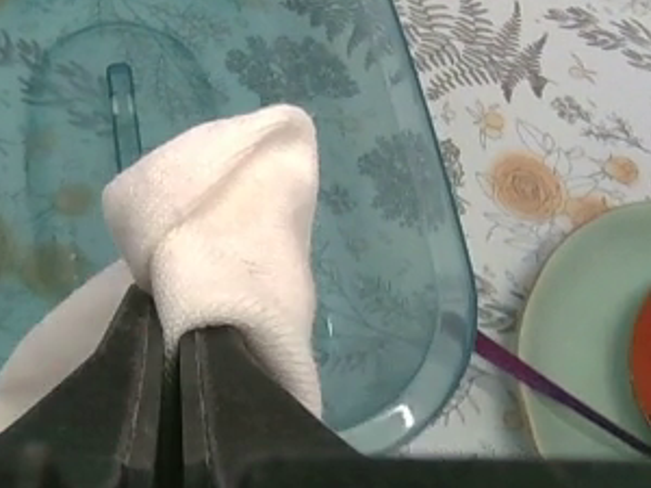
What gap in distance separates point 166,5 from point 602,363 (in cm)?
29.6

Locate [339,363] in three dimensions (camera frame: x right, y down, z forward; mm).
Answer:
(5, 55, 408)

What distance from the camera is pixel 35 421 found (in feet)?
0.27

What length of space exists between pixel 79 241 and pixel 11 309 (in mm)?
46

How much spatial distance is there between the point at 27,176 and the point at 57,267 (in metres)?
0.05

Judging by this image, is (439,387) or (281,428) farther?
(439,387)

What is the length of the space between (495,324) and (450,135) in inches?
4.29

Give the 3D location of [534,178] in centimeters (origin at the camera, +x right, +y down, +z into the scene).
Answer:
(11.0, -3.6, 47.9)

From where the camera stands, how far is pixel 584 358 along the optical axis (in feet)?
1.38

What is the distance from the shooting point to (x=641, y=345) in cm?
41.6

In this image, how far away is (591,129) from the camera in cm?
50.2

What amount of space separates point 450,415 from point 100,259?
0.18m

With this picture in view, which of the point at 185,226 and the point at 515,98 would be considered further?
the point at 515,98

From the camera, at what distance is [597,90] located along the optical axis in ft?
1.69

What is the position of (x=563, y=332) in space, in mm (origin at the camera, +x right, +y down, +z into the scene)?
(108, 41, 422)

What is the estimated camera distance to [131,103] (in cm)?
43.2

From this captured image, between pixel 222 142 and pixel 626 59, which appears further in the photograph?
pixel 626 59

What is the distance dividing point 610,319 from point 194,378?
367 millimetres

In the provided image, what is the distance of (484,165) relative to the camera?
0.48 m

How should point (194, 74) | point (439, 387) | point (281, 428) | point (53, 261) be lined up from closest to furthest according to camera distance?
point (281, 428), point (439, 387), point (53, 261), point (194, 74)

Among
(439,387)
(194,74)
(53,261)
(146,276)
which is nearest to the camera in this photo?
(146,276)

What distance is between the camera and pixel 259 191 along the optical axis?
5.35 inches

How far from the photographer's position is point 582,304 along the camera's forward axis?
43.2cm
